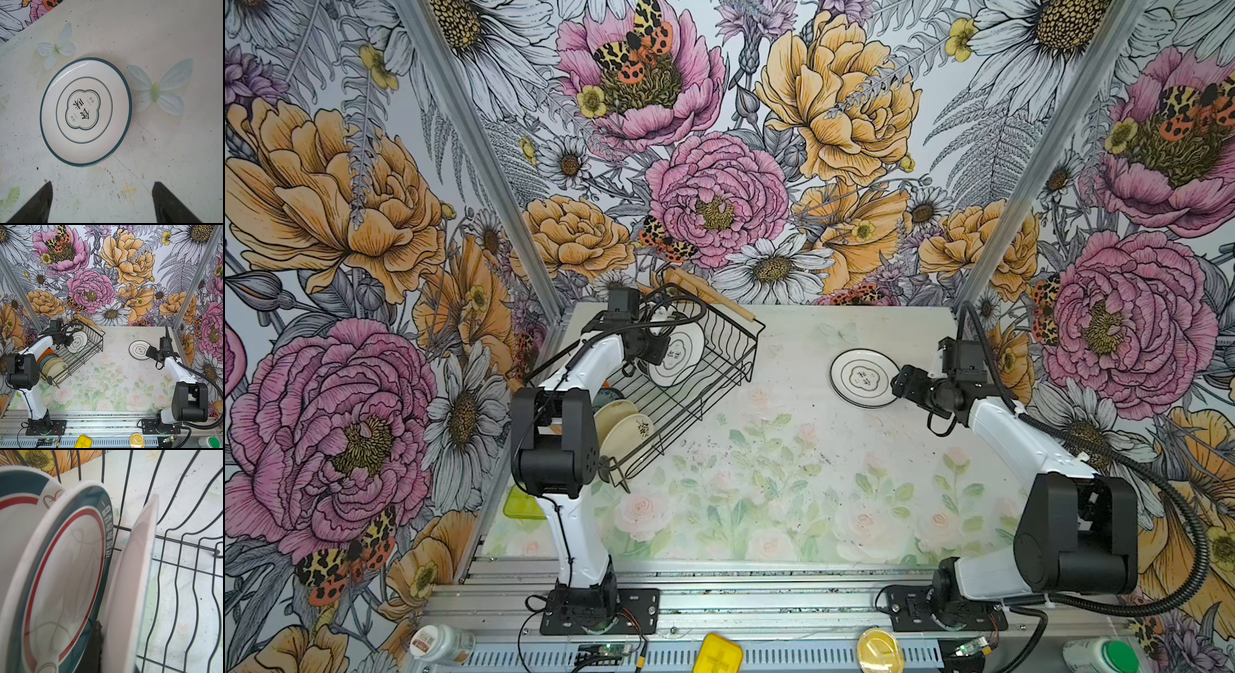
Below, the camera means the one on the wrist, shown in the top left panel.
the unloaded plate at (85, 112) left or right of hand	left
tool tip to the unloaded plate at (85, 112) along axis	6 inches
